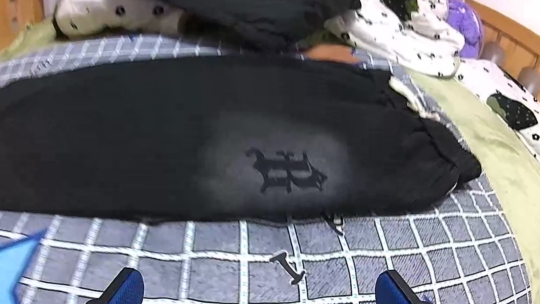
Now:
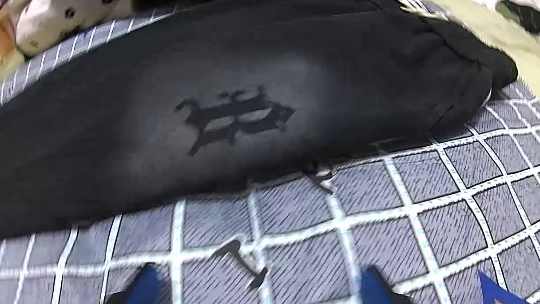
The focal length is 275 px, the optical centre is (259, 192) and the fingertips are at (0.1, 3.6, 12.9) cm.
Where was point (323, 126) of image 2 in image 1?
[344, 192]
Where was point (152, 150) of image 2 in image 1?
[229, 180]
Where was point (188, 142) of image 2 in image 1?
[257, 182]
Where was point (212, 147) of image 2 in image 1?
[275, 190]
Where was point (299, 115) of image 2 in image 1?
[330, 181]
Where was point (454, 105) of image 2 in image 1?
[427, 192]
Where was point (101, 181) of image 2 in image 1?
[186, 192]
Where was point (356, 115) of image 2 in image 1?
[364, 188]
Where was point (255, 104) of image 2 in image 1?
[301, 165]
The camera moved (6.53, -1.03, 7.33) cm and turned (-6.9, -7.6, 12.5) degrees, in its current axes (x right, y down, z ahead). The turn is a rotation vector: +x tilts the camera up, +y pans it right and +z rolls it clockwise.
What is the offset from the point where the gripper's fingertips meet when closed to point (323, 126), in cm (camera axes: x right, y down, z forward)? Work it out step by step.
Match in image 1: (344, 192)
Lens distortion: small
With the camera's turn undone = (344, 192) rotated by (6.9, 7.6, -12.5) degrees = (381, 134)
Parallax in x = 381 − 323 = 58 px
Pixels from centre = 381 − 259 = 122 px
Depth = (focal length × move right − pixels from centre × move ahead) / parallax = (275 × 6.53 − 122 × 7.33) / 58 = (1795.75 − 894.26) / 58 = 901.49 / 58 = 15.5 cm
Right of the camera ≈ 3.8 cm
Down from the camera ≈ -4.0 cm
Offset = (right, down, depth) − fingertips = (3.8, -4.0, 15.5) − (0.1, 3.6, 12.9) = (3.7, -7.6, 2.6) cm
Would closing now pinch that exact spot? no
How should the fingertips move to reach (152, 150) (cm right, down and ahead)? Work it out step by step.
Match in image 1: (229, 180)
Lens distortion: small
With the camera's turn undone = (229, 180) rotated by (6.9, 7.6, -12.5) degrees = (260, 150)
Parallax in x = 260 − 152 = 108 px
Pixels from centre = 260 − 259 = 1 px
Depth = (focal length × move right − pixels from centre × move ahead) / parallax = (275 × 6.53 − 1 × 7.33) / 108 = (1795.75 − 7.33) / 108 = 1788.42 / 108 = 16.6 cm
Right of the camera ≈ -6.9 cm
Down from the camera ≈ -2.7 cm
Offset = (right, down, depth) − fingertips = (-6.9, -2.7, 16.6) − (0.1, 3.6, 12.9) = (-7.0, -6.3, 3.7) cm
Would closing now pinch that exact spot? no
